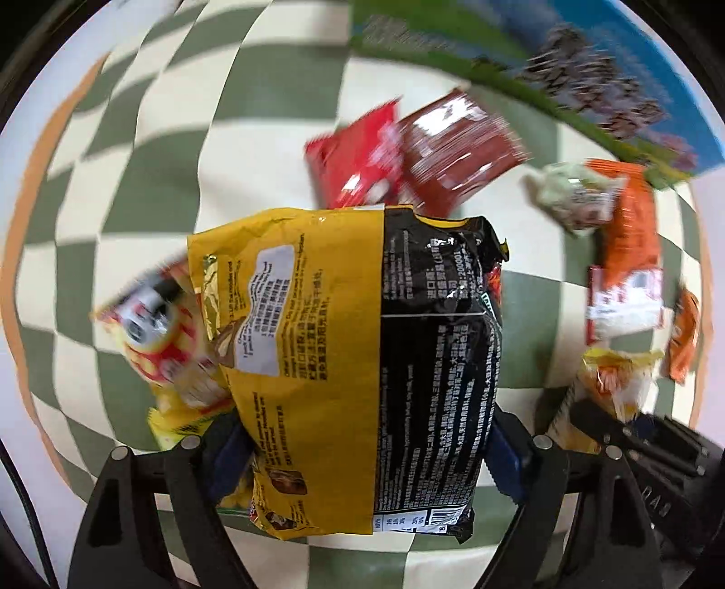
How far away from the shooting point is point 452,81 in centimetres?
13.5

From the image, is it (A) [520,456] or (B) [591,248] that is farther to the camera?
(B) [591,248]

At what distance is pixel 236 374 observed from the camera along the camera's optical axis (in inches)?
3.03

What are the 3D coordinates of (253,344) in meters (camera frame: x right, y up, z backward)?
(-0.032, -0.011, -0.076)

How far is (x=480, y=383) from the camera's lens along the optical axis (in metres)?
0.075

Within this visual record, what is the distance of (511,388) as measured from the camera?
0.509ft

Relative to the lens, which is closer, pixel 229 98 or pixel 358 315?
pixel 358 315

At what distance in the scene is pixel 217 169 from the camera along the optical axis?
0.127 meters

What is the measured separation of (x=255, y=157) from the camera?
12.9cm

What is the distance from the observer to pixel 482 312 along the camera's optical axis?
0.071 m

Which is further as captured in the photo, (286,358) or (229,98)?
(229,98)

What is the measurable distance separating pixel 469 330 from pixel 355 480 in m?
0.061

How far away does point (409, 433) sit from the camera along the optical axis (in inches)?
3.06

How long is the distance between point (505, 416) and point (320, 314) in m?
0.072

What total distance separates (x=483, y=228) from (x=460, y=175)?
0.257ft

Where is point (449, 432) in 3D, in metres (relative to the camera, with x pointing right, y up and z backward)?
(0.026, -0.039, -0.078)

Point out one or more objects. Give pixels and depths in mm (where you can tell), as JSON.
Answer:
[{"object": "red triangular packet", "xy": [357, 163], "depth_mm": 135}, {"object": "yellow-and-black noodle pack", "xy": [357, 362], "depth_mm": 74}, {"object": "checkered tablecloth", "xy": [254, 135], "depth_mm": 128}, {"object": "dark red wrapper", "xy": [458, 158], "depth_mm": 140}, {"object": "blurred yellow panda bag", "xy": [163, 335]}]

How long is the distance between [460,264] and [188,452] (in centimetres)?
9.9
